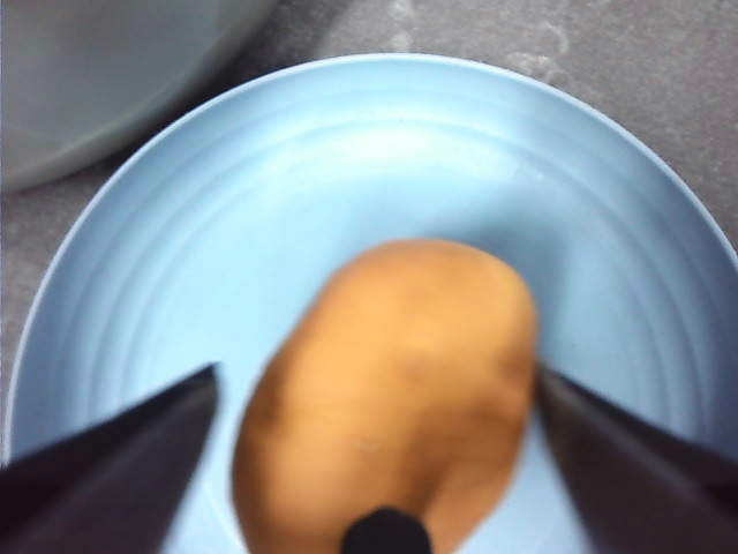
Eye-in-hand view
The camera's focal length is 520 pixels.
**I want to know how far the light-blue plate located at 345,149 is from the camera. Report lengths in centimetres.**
approx. 16.7 cm

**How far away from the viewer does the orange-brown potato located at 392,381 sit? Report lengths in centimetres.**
approx. 10.2 cm

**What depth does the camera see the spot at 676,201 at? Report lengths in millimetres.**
approx. 142 mm

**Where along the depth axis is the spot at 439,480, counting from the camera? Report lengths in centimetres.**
approx. 10.1 cm

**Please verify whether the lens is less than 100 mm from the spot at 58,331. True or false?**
false

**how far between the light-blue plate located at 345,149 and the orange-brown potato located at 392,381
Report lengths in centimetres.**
approx. 9.0 cm

